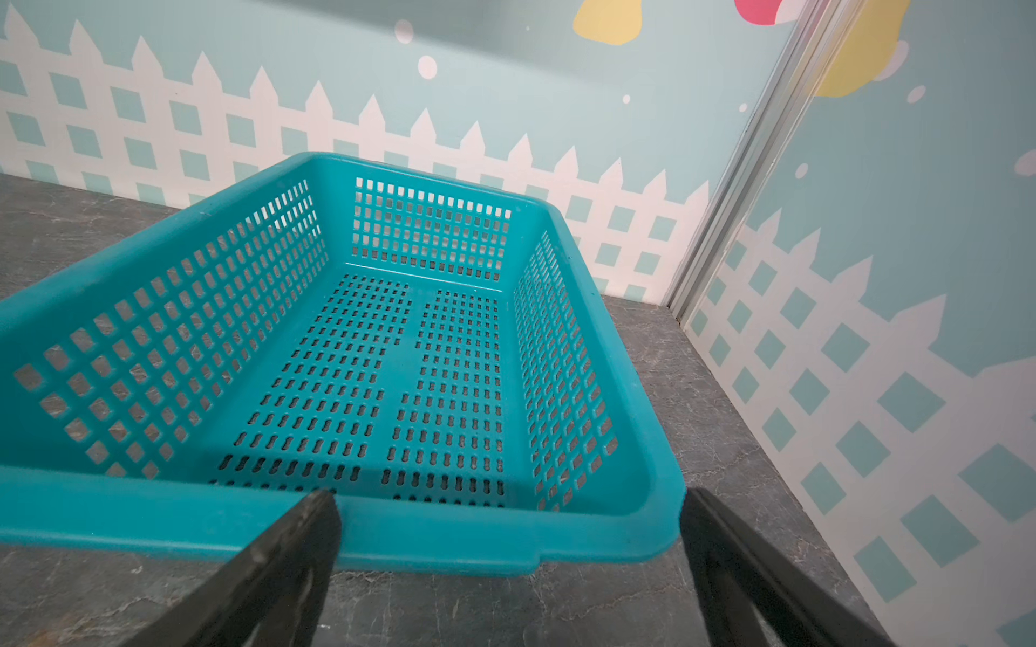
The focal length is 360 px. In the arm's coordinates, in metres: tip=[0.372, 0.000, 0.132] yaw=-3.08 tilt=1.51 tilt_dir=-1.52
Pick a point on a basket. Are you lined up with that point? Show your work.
Basket: at (168, 521)
Spot straight below the gripper: (490, 559)
Error right in the image ~ -0.085 m
Error up in the image ~ -0.001 m
Image right, in the arm's axes = (cos(yaw), sin(yaw)) = (cos(-3.08), sin(-3.08)) = (-0.998, -0.062)
Image up, in the arm's axes = (-sin(yaw), cos(yaw)) = (0.062, -0.998)
Move = error right * image right + error up * image up = -0.085 * (-0.998, -0.062) + (-0.001) * (0.062, -0.998) = (0.085, 0.006) m
Target = tip + move = (0.372, 0.000) + (0.085, 0.006) = (0.457, 0.006) m
Length of the move = sqrt(0.085**2 + 0.006**2) = 0.085 m
Lined up (within 0.02 m)? 0.085 >= 0.02, so no
